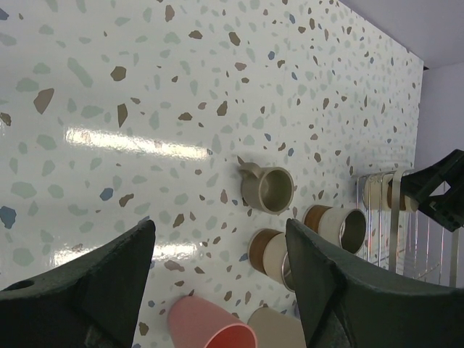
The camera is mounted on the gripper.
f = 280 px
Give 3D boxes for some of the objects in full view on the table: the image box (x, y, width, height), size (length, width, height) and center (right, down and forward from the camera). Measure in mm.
- beige cup: [239, 162, 55, 53], [79, 65, 53], [42, 21, 409] mm

